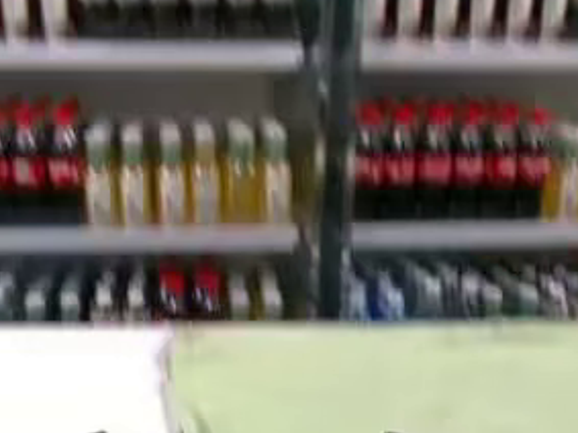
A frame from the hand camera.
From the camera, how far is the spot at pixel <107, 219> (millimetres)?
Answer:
Close to 1173 millimetres.
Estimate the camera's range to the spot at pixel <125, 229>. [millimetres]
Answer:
About 1182 millimetres.
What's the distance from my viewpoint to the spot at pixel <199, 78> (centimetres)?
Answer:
134.9 centimetres, roughly.
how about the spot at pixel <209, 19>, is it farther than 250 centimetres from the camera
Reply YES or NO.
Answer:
NO.
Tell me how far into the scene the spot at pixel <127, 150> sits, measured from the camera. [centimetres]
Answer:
114.1 centimetres or so.
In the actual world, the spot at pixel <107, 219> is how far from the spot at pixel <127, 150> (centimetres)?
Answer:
About 13.2 centimetres apart.
